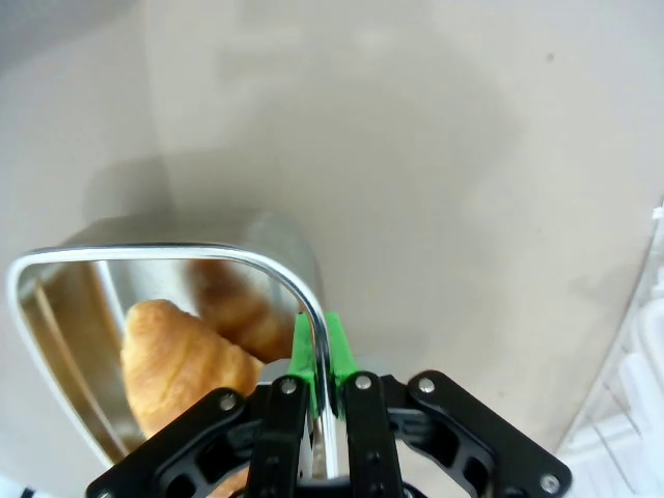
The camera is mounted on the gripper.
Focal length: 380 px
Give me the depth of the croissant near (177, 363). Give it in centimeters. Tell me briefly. It's about 15.0 cm away.
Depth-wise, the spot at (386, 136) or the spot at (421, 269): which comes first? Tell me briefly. I'd say the spot at (386, 136).
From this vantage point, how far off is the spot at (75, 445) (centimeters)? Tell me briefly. It's 28.7 cm away.
